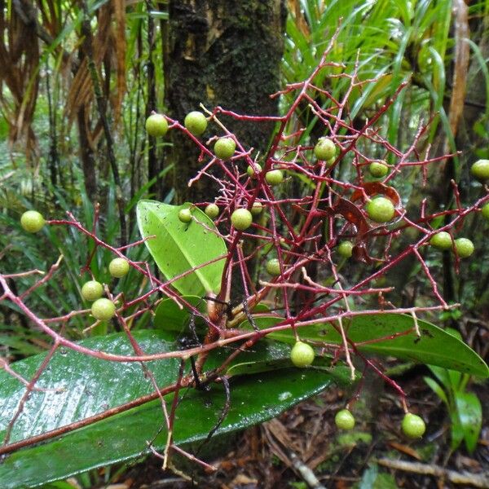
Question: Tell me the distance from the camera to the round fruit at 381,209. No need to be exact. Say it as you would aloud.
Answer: Seven inches.

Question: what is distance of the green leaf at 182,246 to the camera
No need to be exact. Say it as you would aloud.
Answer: Nine inches.

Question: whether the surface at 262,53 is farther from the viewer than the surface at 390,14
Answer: No.

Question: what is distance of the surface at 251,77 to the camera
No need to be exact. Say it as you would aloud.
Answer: Ten inches.

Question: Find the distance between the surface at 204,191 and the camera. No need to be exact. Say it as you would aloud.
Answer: Ten inches.

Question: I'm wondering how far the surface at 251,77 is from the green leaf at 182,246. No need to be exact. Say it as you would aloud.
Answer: Three inches.

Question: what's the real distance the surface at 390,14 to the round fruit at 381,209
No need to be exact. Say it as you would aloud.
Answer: Seven inches.

